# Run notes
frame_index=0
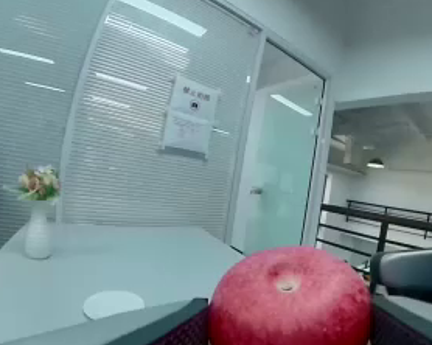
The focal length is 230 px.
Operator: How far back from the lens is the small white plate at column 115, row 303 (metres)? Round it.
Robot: Depth: 0.6 m.
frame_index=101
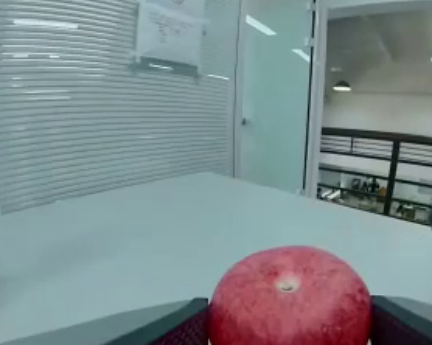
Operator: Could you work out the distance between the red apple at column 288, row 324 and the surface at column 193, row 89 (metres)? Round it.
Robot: Around 1.2 m, point to point.
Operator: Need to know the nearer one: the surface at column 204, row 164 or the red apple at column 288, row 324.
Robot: The red apple at column 288, row 324 is in front.
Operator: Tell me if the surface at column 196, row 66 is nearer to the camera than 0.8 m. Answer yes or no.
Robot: No
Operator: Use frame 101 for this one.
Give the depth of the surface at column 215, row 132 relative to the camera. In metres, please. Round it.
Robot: 1.3 m.
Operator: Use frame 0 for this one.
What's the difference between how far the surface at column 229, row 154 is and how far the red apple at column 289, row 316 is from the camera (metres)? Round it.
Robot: Something like 1.7 m.
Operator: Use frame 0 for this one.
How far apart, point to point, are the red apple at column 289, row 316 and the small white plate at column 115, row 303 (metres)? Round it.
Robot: Approximately 0.7 m.
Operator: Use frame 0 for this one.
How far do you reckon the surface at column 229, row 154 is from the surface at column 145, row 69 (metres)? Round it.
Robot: approx 0.8 m
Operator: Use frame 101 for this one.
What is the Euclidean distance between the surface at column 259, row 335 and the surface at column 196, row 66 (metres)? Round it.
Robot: My estimate is 1.2 m.
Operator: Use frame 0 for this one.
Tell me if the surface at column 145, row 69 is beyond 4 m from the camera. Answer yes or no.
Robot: No
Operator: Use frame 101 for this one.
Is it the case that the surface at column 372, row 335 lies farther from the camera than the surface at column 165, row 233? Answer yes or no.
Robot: No
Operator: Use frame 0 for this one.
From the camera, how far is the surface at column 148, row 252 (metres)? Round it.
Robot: Maybe 1.0 m.
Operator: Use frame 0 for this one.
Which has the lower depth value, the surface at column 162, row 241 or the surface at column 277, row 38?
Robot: The nearer one is the surface at column 162, row 241.
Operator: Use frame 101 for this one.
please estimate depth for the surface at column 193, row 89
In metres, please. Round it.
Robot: Approximately 1.1 m.
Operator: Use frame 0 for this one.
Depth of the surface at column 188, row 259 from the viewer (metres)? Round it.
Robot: Roughly 1.0 m.
